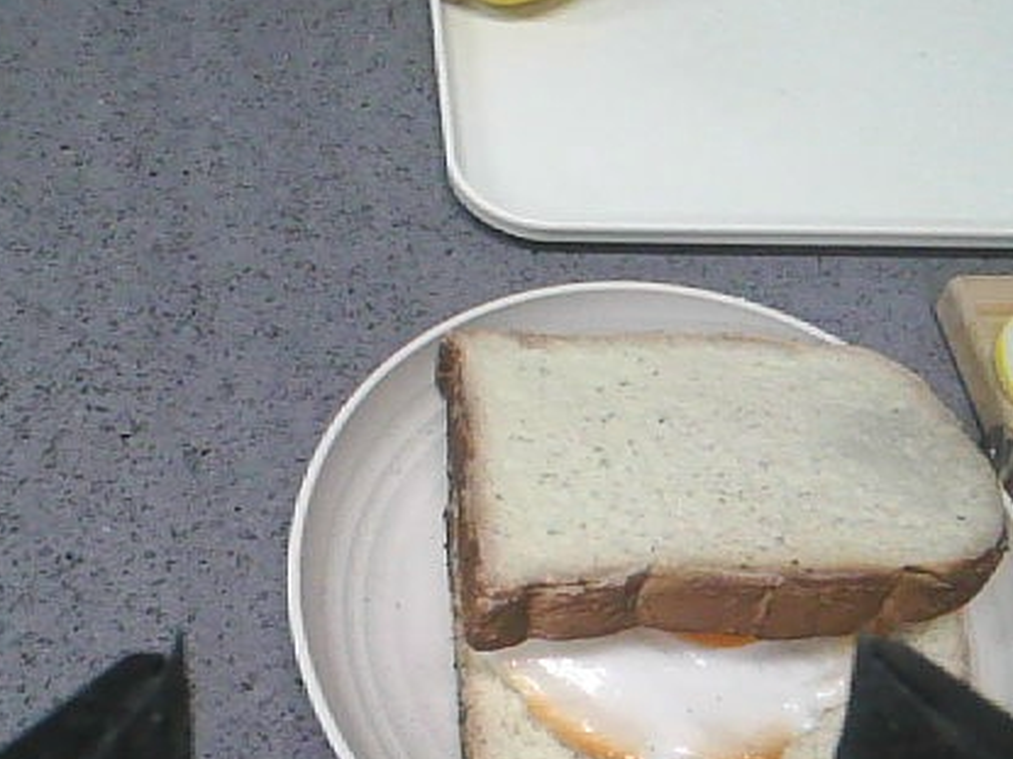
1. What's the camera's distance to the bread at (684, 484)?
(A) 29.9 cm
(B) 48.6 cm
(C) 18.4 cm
A
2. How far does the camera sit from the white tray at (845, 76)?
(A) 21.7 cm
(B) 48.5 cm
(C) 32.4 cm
B
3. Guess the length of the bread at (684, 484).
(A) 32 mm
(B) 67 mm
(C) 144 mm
C
